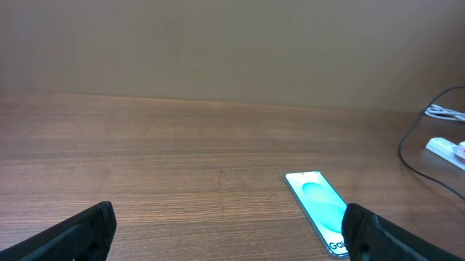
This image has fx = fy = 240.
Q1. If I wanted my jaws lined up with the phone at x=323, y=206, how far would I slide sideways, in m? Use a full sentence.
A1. I need to move sideways to line up with the phone at x=323, y=206, and the move is 0.131 m to the right.

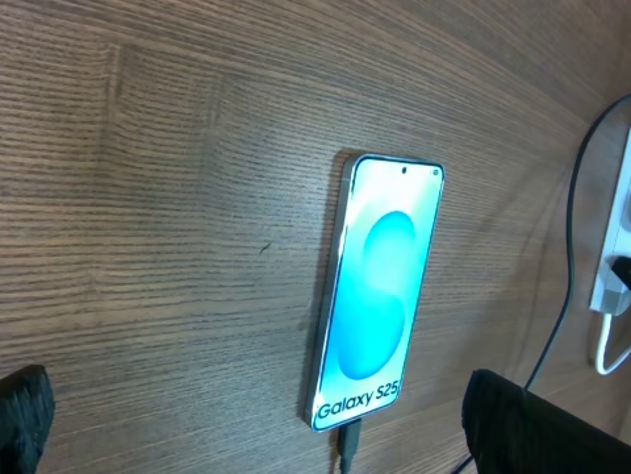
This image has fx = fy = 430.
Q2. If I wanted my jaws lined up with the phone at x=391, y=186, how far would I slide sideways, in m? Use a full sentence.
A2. I need to move sideways to line up with the phone at x=391, y=186, and the move is 0.062 m to the right.

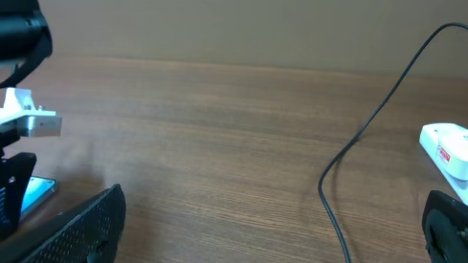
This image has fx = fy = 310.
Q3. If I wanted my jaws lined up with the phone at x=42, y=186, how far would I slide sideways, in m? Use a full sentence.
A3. I need to move sideways to line up with the phone at x=42, y=186, and the move is 0.262 m to the left.

